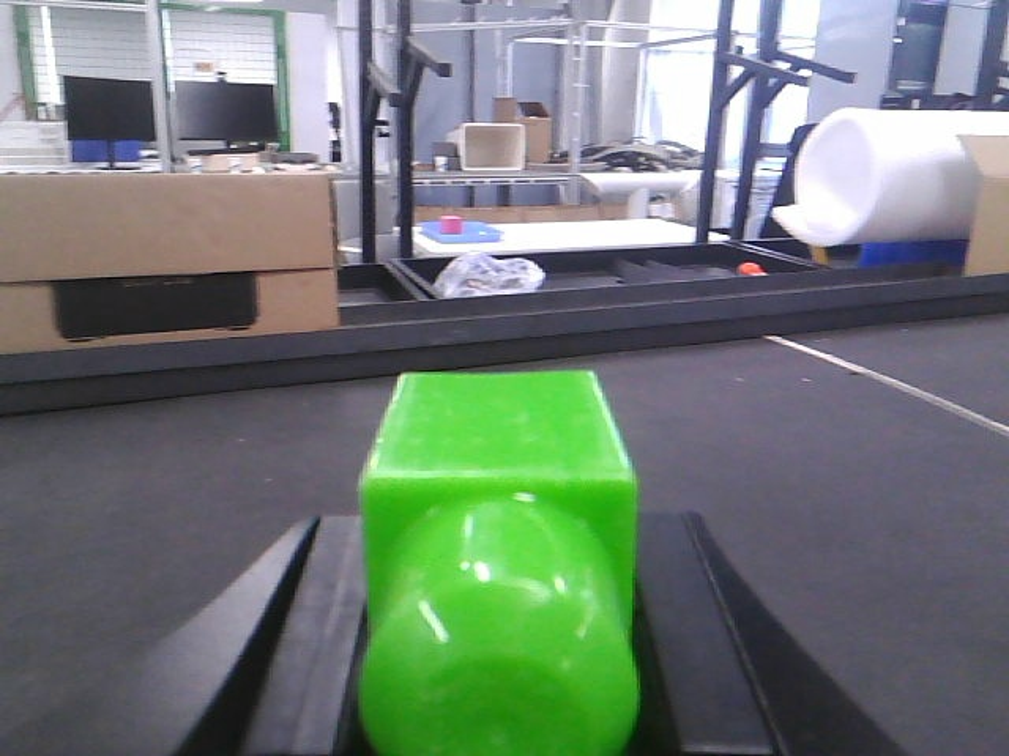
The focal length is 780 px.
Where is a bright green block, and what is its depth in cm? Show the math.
Position in the image: (498, 489)
Opposite edges: (368, 563), (632, 563)
Apparent size = 632 - 368 = 264 px
Real size ≈ 3.0 cm
Distance = focal length × real size / apparent size = 780 × 3.0 / 264 = 8.9 cm
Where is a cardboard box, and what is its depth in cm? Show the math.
Position in the image: (117, 259)
Opposite edges: (166, 176), (168, 340)
Apparent size = √((168 - 166)² + (340 - 176)²) = 164 px
Real size ≈ 20.4 cm
Distance = focal length × real size / apparent size = 780 × 20.4 / 164 = 97.0 cm
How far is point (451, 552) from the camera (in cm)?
8.4
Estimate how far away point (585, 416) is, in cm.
10.5
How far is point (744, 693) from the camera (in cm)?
7.2
